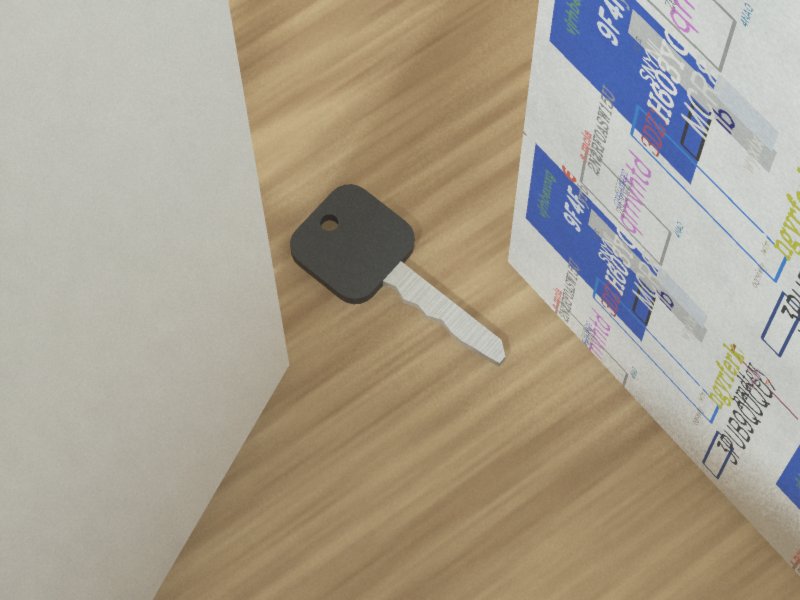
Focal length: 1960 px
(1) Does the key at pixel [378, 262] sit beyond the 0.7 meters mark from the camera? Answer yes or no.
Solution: No
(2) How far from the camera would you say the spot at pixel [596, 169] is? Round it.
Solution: Maybe 0.35 meters.
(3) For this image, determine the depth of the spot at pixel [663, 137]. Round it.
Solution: Looks like 0.32 meters.
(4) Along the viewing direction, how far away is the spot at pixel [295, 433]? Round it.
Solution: 0.42 meters.
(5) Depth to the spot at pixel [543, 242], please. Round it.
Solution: Estimated at 0.40 meters.
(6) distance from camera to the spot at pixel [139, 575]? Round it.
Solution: Maybe 0.38 meters.
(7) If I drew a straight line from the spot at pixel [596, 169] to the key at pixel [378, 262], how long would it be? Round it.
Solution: Looks like 0.09 meters.
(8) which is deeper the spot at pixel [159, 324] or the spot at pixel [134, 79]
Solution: That would be the spot at pixel [159, 324].
